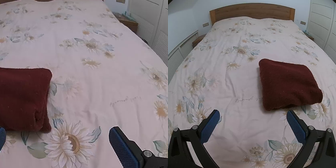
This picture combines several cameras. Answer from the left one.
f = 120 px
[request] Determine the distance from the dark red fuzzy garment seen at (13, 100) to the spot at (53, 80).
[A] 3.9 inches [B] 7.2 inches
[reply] B
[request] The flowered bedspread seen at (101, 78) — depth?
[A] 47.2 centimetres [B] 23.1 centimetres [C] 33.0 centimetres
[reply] A
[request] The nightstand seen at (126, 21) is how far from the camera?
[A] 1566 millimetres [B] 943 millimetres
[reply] A
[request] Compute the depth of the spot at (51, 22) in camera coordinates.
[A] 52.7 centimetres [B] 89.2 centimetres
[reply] B
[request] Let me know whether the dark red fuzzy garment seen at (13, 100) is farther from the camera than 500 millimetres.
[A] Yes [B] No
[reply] B
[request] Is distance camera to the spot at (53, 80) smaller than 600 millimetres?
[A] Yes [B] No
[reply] A
